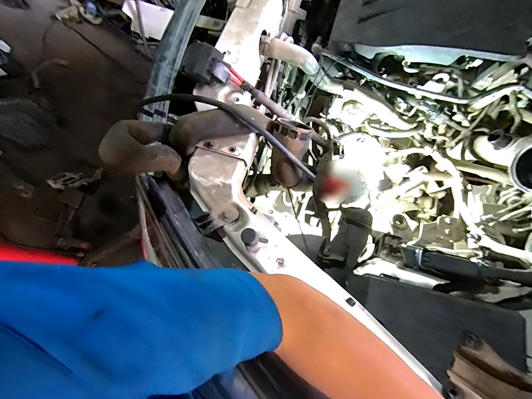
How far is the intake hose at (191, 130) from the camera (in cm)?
40.7
